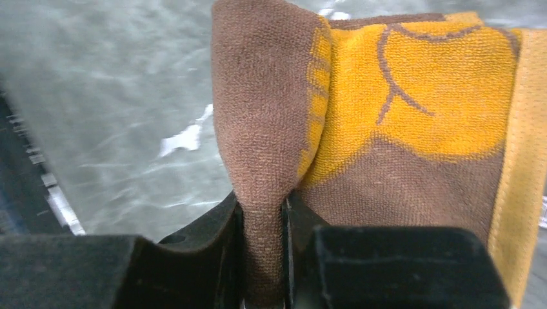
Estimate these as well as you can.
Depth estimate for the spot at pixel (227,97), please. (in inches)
4.9 in.
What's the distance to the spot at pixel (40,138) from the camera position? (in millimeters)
237 mm.
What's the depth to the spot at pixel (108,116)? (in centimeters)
Maybe 21.4 cm.
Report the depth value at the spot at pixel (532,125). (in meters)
Close to 0.125 m.
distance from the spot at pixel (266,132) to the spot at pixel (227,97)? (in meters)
I'd say 0.025 m.
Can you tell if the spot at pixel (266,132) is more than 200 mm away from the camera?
Nope
